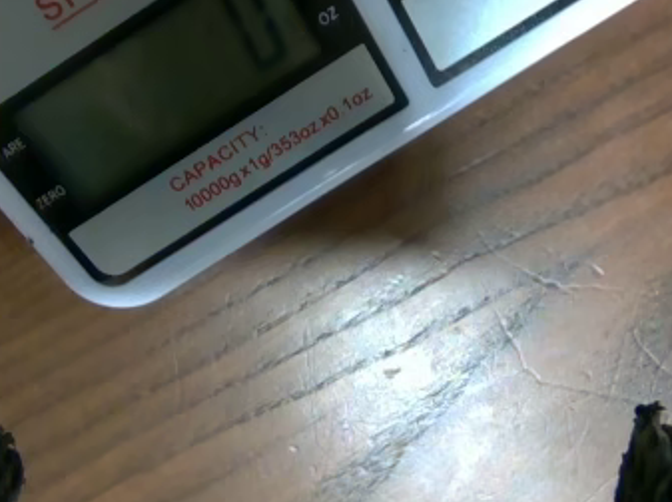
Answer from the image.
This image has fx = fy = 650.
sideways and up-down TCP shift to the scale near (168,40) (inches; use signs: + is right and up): -1.0, 2.1
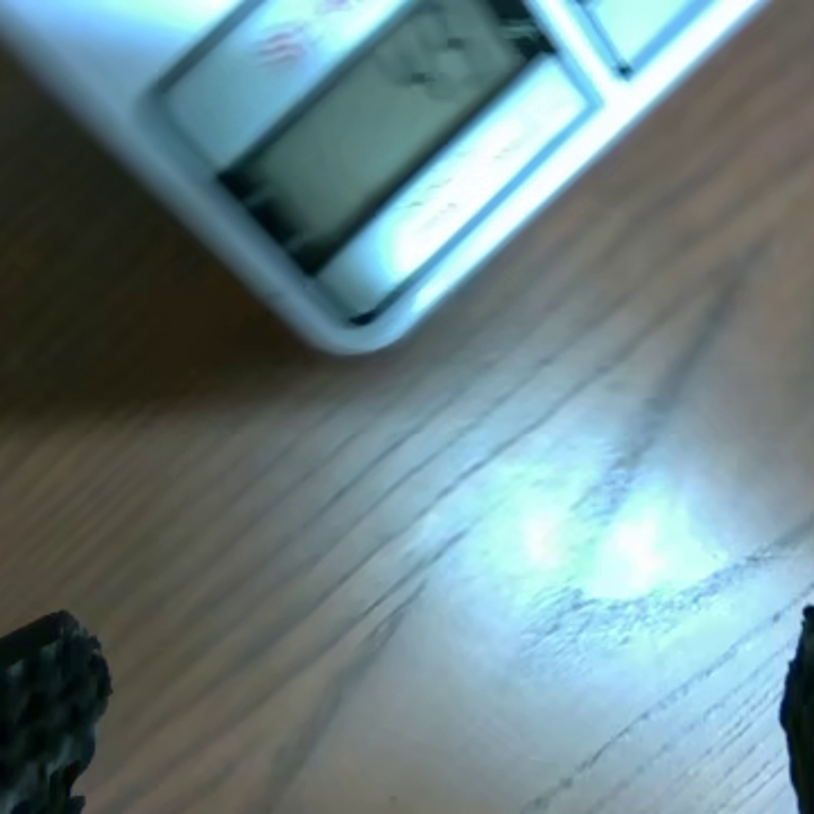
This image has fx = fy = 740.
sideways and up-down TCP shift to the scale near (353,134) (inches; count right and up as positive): -0.7, 2.3
